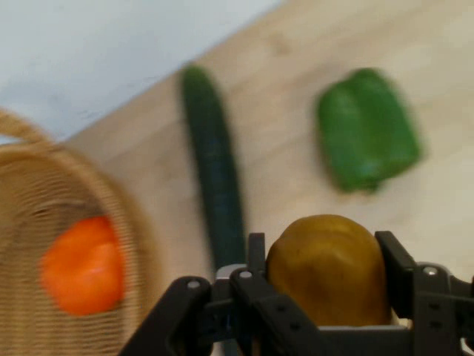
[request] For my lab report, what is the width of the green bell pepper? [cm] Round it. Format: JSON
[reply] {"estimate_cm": 6}
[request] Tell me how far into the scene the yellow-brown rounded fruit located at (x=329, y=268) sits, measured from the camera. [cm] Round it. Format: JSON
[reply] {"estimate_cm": 15}
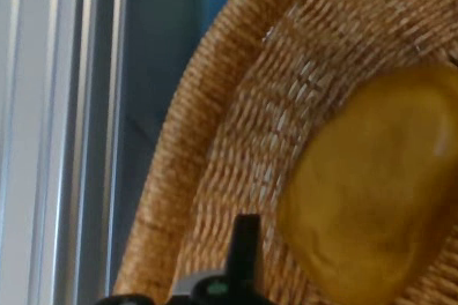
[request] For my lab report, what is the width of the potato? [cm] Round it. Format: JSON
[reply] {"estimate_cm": 6}
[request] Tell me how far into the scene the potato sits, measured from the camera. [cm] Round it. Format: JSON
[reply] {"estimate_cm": 23}
